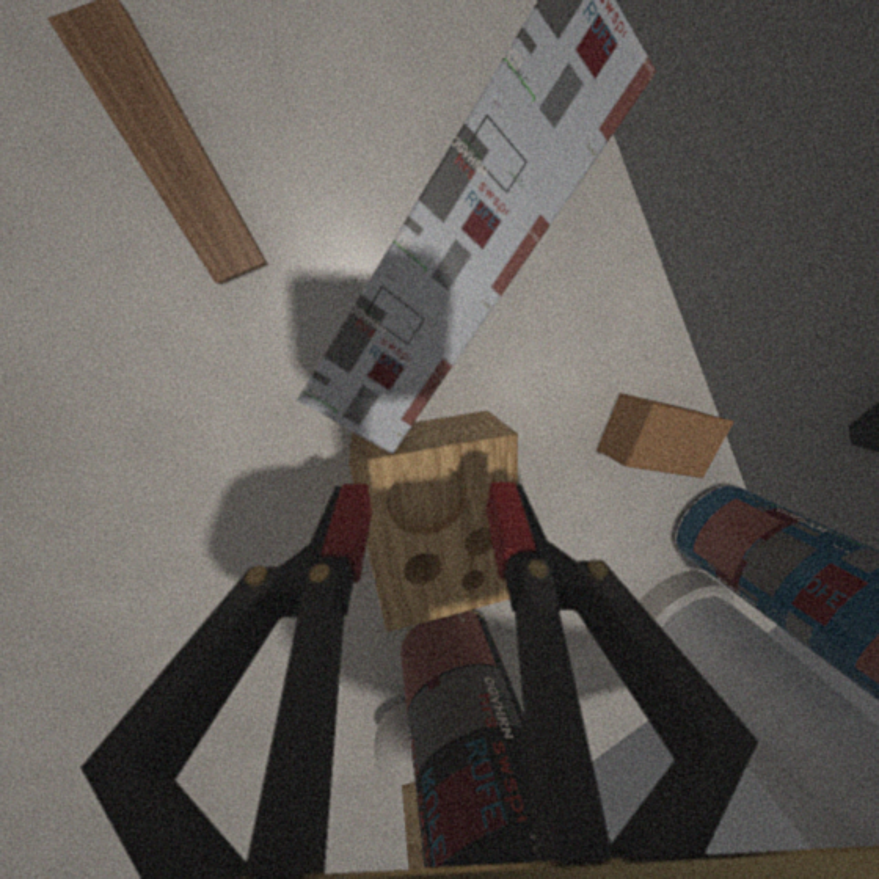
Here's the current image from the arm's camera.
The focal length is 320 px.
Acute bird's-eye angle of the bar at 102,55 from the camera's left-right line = 68°
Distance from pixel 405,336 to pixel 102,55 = 12 centimeters
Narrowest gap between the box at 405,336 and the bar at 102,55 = 4 centimeters
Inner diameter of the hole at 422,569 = 2 centimeters
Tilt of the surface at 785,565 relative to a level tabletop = 90°
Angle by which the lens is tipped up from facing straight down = 25°
